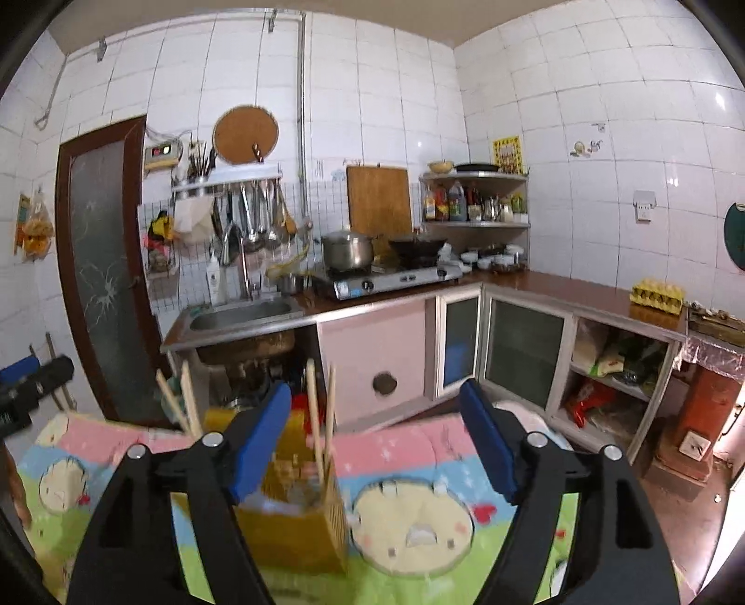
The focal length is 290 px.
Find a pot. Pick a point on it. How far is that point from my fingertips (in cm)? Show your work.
Where the fingertips would meet: pixel (375, 384), depth: about 12.9 cm
Pot: pixel (348, 251), depth: about 127.0 cm
Ahead = object depth - fingertip depth = 127.0 - 12.9 = 114.1 cm
Right of the fingertips: about -11.5 cm
Down from the fingertips: about -28.1 cm
Total distance = sqrt(ahead^2 + right^2 + down^2) = sqrt(114.1^2 + (-11.5)^2 + (-28.1)^2) = 118.1 cm
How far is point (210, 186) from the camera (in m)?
1.180
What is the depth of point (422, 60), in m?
1.603
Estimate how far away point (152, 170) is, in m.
1.043
